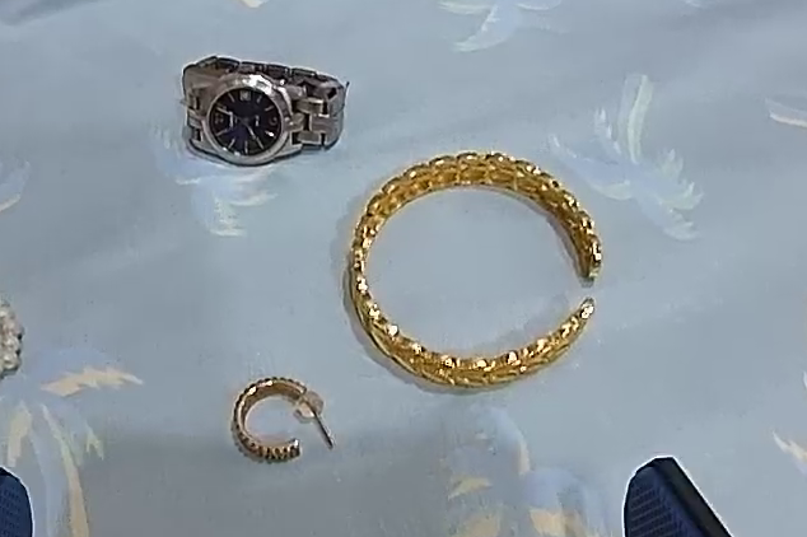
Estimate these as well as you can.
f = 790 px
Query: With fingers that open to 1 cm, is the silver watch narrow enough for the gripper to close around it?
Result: No
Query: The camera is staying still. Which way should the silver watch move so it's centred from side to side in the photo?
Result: Right
